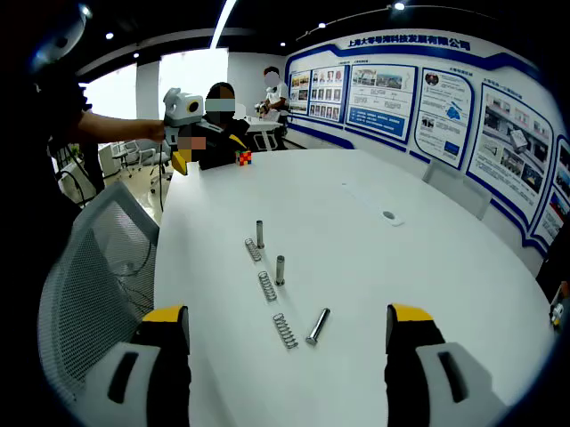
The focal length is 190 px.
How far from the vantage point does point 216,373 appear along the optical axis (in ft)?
0.530

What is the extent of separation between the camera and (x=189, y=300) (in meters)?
0.246

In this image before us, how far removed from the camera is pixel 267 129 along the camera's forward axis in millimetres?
2165

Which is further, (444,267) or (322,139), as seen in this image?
(322,139)

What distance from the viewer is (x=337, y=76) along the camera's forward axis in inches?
95.07

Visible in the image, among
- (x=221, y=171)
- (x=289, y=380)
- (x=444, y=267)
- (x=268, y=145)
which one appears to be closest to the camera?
(x=289, y=380)

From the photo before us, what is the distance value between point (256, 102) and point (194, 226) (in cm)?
472.1

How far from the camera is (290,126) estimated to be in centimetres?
425.2

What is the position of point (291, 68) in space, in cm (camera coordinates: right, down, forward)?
(7.9, -369.0, 347.0)

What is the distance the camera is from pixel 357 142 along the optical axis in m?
2.584

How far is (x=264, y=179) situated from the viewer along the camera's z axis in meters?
0.634

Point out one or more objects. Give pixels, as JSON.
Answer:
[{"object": "mesh chair", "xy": [90, 268]}]

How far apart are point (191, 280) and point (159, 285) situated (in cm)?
6.4

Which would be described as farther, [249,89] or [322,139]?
[249,89]

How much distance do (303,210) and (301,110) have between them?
4003mm

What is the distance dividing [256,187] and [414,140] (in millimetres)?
2115

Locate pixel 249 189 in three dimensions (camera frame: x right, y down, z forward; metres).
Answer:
(-0.119, -0.095, 0.567)

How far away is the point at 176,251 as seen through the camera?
0.328 meters
